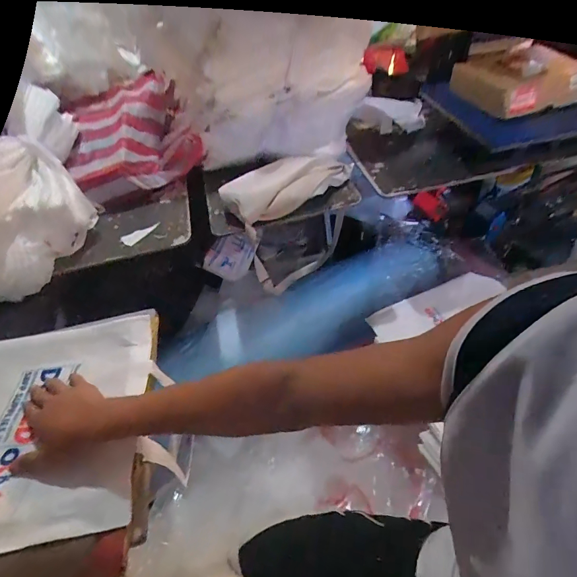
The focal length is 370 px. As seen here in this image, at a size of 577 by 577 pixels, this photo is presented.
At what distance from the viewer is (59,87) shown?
43.69 inches

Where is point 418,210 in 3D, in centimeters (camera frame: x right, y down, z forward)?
(52.8, -31.5, 151.3)

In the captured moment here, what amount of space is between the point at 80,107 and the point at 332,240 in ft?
3.22

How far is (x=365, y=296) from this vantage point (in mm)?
1337

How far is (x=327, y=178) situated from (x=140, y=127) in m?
0.59

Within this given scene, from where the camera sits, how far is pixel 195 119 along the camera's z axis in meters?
1.09

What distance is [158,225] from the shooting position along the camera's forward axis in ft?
3.17

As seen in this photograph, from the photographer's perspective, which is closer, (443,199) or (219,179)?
(219,179)

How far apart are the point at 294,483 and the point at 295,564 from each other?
0.58 metres

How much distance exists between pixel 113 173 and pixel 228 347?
1.929 ft

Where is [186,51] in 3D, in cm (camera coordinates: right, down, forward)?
(-25.6, -59.5, 93.5)

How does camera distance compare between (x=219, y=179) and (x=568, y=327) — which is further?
(x=219, y=179)

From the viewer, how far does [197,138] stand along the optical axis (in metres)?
1.06

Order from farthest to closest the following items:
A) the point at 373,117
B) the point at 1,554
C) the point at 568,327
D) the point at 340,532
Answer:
the point at 373,117
the point at 340,532
the point at 1,554
the point at 568,327

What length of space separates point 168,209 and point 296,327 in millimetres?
576

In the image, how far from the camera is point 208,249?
123.6cm

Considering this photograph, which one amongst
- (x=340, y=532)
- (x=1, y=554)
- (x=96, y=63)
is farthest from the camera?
(x=96, y=63)

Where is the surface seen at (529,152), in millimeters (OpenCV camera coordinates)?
(657, -372, 1017)

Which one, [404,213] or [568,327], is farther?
[404,213]

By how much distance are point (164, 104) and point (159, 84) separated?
74 millimetres

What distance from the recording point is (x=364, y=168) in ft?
3.50

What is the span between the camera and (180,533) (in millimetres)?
1022

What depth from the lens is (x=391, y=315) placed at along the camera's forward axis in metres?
1.11
